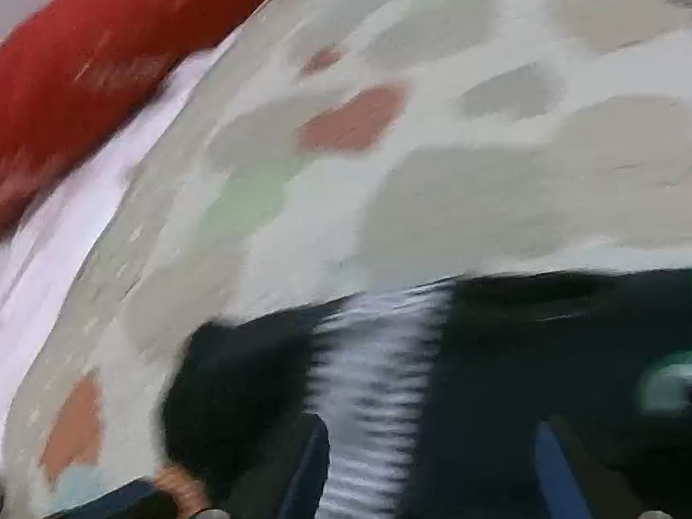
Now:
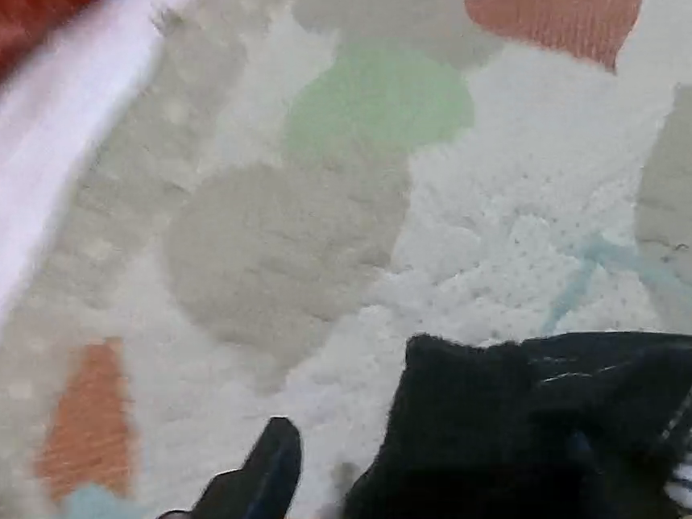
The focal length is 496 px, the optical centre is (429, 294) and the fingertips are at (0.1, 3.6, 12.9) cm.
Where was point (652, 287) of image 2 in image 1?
[365, 278]
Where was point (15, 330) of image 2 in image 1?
[34, 380]
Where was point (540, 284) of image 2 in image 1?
[304, 290]
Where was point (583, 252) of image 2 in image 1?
[327, 268]
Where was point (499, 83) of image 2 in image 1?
[305, 180]
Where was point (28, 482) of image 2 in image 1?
[34, 475]
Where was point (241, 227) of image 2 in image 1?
[168, 293]
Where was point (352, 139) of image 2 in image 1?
[226, 233]
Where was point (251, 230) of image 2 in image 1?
[173, 293]
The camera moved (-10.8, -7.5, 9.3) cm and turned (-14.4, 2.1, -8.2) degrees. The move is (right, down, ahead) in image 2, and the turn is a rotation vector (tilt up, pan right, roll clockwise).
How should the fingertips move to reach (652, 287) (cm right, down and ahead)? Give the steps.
In image 1: (365, 278)
Lens distortion: large, but it mostly cancels out here
Corrected for the turn = (365, 278) rotated by (14.4, -2.1, 8.2) degrees = (356, 138)
Disparity in x = 356 - 652 = -296 px
Pixels from centre = 356 - 429 = -73 px
Depth = (focal length × move right - pixels from centre × move ahead) / disparity = (496 × (-10.8) - (-73) × 9.3) / (-296) = (-5356.8 - (-678.9)) / (-296) = -4677.9 / (-296) = 15.8 cm
Right of the camera ≈ 7.6 cm
Down from the camera ≈ -0.2 cm
Offset = (right, down, depth) - fingertips = (7.6, -0.2, 15.8) - (0.1, 3.6, 12.9) = (7.5, -3.8, 2.9) cm
Between the fingers? no
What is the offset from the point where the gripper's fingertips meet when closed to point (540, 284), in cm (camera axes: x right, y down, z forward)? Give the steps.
In image 1: (304, 290)
Lens distortion: small
Corrected for the turn = (304, 290) rotated by (14.4, -2.1, 8.2) degrees = (290, 142)
Disparity in x = 290 - 540 = -250 px
Pixels from centre = 290 - 429 = -139 px
Depth = (focal length × move right - pixels from centre × move ahead) / disparity = (496 × (-10.8) - (-139) × 9.3) / (-250) = (-5356.8 - (-1292.7)) / (-250) = -4064.1 / (-250) = 16.3 cm
Right of the camera = (x - centre x) × depth / focal length = (540 - 429) × 16.3 / 496 = 3.6 cm
Down from the camera = (y - centre y) × depth / focal length = (284 - 294) × 16.3 / 496 = -0.3 cm
Offset = (right, down, depth) - fingertips = (3.6, -0.3, 16.3) - (0.1, 3.6, 12.9) = (3.5, -3.9, 3.4) cm
Between the fingers? no
